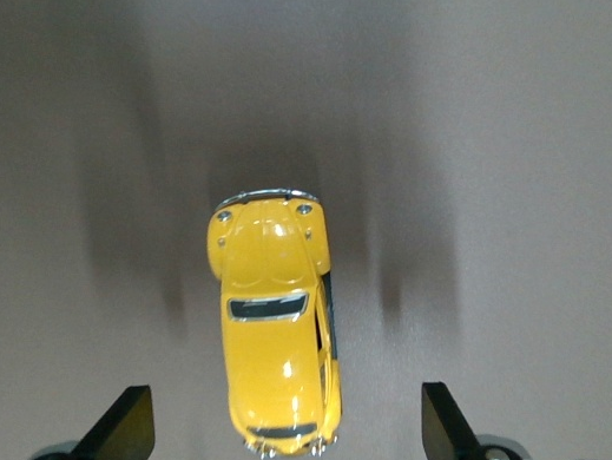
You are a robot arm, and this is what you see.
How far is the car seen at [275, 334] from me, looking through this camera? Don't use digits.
Fifteen centimetres.
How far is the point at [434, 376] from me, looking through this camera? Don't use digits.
Nineteen centimetres.
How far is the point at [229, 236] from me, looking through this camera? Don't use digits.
Fifteen centimetres.
